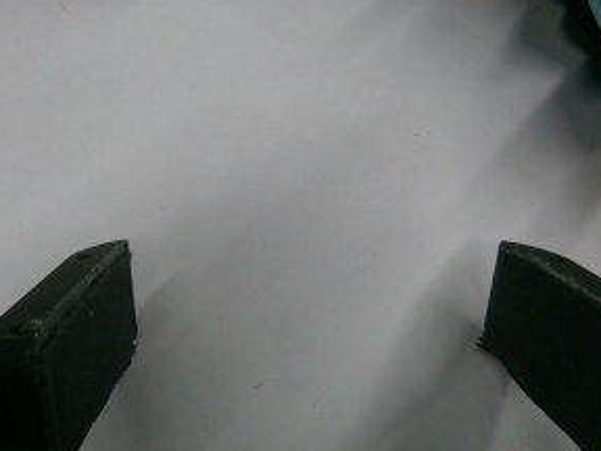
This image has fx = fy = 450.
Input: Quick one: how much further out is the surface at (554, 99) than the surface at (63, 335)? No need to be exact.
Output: 8 cm
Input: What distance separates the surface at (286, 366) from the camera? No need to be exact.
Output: 10 cm
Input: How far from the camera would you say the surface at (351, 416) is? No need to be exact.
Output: 10 cm
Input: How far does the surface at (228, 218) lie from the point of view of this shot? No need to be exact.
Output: 12 cm
